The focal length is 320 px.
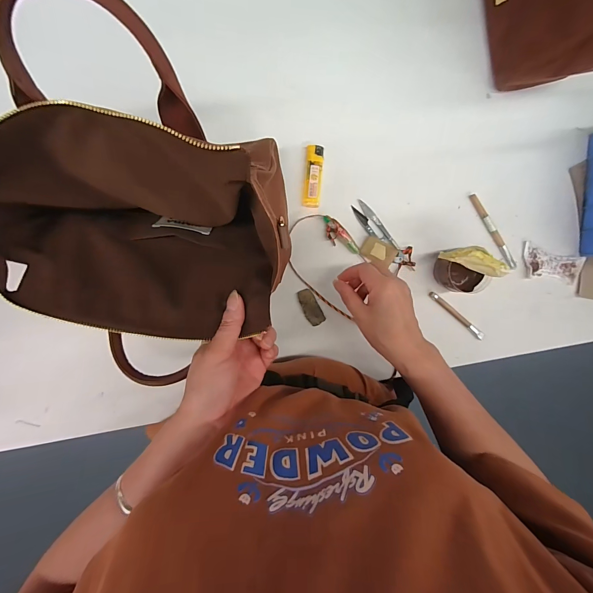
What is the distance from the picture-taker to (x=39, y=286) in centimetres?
27.9

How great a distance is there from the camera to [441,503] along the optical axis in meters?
0.18

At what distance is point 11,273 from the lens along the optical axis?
10.76 inches

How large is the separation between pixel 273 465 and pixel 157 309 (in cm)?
17.6

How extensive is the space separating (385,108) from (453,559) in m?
0.52

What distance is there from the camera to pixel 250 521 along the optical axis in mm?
191

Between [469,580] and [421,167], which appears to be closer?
[469,580]

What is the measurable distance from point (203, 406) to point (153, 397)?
20.3 centimetres

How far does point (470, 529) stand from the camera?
0.17 m

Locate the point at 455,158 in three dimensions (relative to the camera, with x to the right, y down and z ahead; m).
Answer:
(0.232, -0.201, 0.474)

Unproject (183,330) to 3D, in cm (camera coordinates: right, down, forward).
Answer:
(-10.6, 3.2, 30.5)

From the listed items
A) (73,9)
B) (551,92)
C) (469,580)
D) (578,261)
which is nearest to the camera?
(469,580)

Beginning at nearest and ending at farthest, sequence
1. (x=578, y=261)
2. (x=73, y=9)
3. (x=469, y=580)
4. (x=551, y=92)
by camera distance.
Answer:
(x=469, y=580) < (x=73, y=9) < (x=551, y=92) < (x=578, y=261)

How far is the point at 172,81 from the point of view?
9.19 inches

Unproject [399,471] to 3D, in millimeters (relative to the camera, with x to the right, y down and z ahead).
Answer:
(63, 108, 199)

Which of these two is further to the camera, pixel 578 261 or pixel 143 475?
pixel 578 261

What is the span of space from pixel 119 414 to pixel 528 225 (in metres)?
0.64

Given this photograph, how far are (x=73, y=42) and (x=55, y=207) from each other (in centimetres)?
13.9

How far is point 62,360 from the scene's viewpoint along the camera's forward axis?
17.36 inches

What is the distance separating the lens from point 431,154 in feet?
1.54

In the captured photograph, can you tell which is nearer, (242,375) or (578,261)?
(242,375)

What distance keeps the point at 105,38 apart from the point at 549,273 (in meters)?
0.62

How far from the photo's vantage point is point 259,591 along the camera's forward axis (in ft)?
0.53
